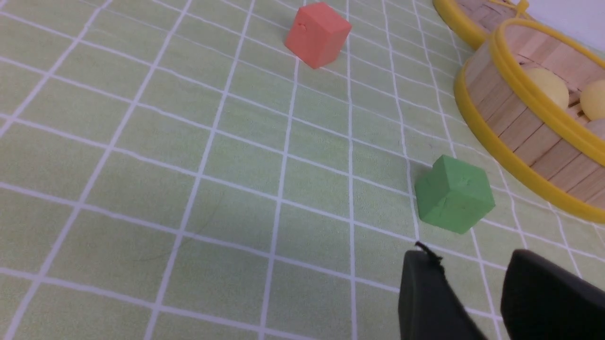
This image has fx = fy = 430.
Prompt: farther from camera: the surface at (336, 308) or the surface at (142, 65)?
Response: Looks like the surface at (142, 65).

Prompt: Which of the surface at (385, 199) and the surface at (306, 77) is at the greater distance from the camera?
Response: the surface at (306, 77)

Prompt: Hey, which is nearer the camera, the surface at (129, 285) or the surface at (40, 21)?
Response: Looks like the surface at (129, 285).

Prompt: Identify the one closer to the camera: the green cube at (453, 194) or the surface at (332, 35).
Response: The closer one is the green cube at (453, 194).

